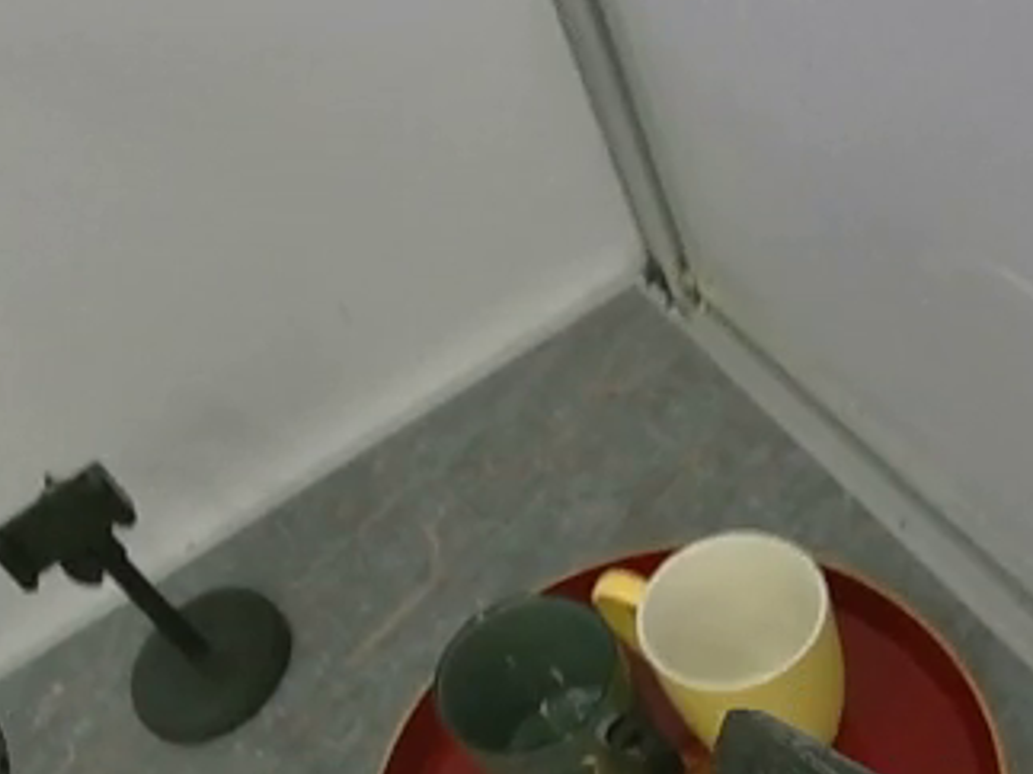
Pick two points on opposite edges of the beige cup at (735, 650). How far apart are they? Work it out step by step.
True span ≈ 7.4 cm
Edge pixels: (659, 676), (832, 618)
Span in the image = √((832 − 659)² + (676 − 618)²) = 182 px
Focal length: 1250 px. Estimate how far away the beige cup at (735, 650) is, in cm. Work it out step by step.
Distance from the camera = focal length × true span ÷ span in the image = 1250 × 7.4 ÷ 182 = 50.8 cm
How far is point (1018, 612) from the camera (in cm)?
59.9
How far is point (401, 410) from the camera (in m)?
0.883
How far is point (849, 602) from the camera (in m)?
0.623
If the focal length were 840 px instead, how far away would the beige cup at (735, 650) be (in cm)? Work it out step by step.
Distance from the camera = focal length × true span ÷ span in the image = 840 × 7.4 ÷ 182 = 34.2 cm
